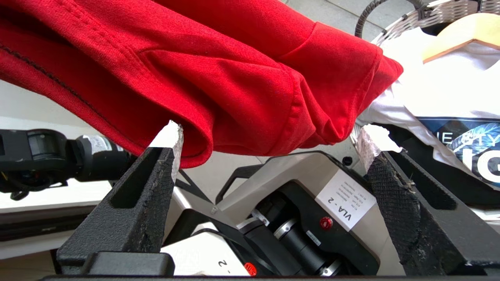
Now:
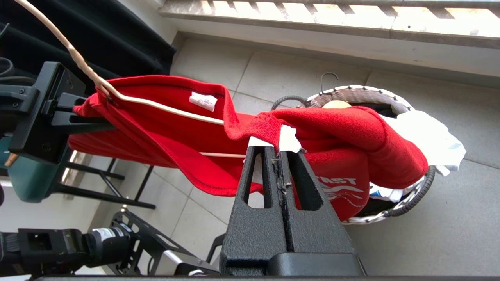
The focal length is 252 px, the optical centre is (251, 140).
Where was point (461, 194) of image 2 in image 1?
out of view
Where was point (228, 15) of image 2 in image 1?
out of view
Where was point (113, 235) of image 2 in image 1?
[109, 148]
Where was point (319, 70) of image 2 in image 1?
out of view
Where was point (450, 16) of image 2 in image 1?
out of view
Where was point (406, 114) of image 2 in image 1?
out of view
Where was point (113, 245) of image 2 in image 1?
[108, 160]
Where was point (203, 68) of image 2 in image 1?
out of view
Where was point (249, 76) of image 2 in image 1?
out of view
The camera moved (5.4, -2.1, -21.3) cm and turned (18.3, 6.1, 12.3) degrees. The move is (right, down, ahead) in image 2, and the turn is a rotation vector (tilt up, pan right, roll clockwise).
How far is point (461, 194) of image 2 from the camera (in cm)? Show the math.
Match in image 1: out of view, so can't triangulate
Depth ≈ 75.9 cm
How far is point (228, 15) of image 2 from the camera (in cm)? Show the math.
Match in image 1: out of view, so can't triangulate
Depth ≈ 108.7 cm
